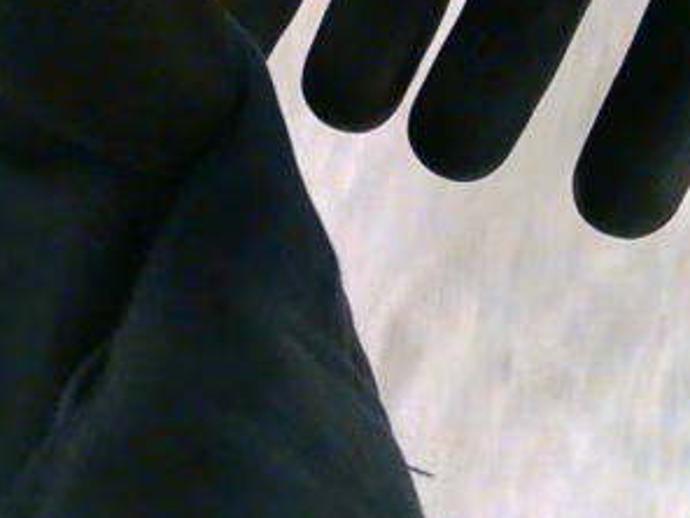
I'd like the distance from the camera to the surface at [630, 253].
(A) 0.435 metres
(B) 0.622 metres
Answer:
B
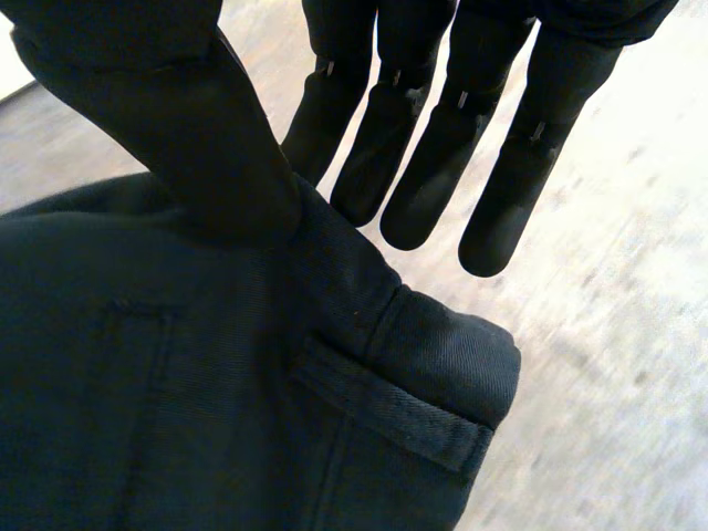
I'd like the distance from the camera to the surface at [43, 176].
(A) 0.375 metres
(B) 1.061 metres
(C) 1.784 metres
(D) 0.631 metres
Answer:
D
